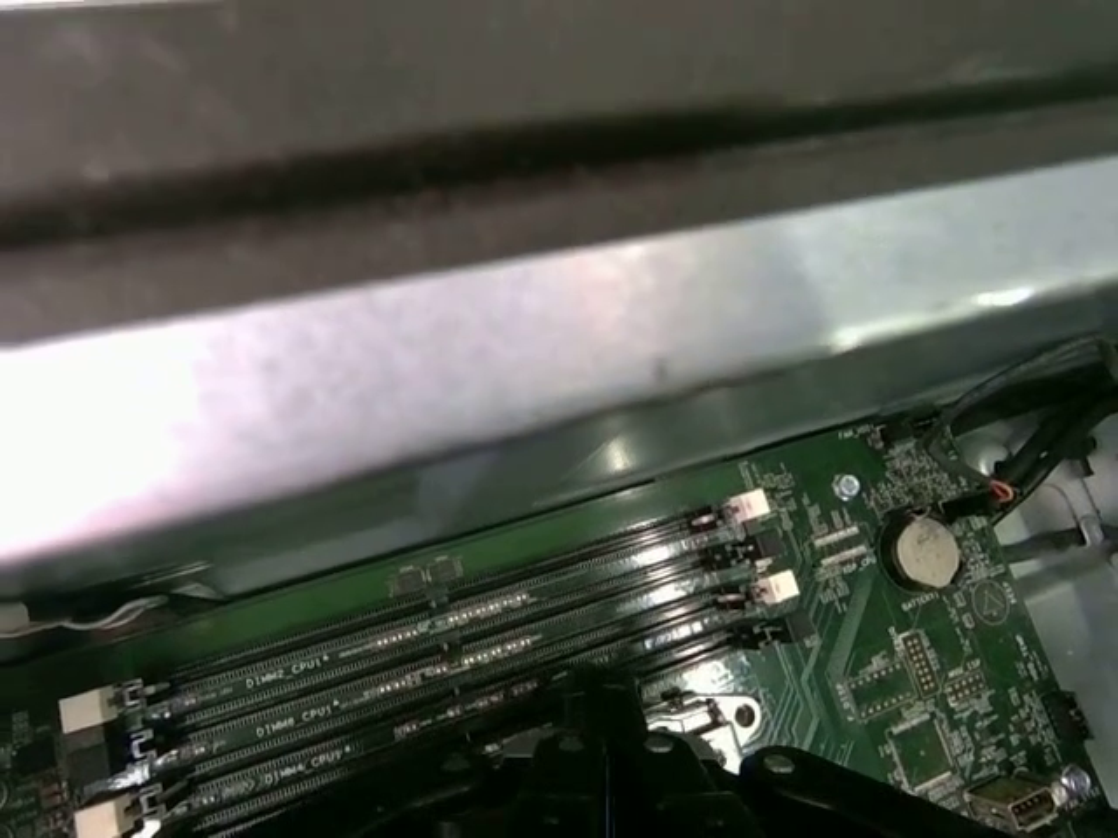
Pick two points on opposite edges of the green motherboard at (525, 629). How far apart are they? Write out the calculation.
Real size ≈ 23.5 cm
Edges: (147, 630), (1032, 629)
Size in the image = √((1032 − 147)² + (630 − 629)²) = 885 px
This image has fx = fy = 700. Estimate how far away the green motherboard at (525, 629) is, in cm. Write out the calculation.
Depth = focal length × real size / size in the image = 700 × 23.5 / 885 = 18.6 cm
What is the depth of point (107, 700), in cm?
13.3
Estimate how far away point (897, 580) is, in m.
0.193
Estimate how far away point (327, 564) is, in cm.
16.2
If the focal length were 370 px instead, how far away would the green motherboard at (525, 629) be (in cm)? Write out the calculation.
Depth = focal length × real size / size in the image = 370 × 23.5 / 885 = 9.8 cm
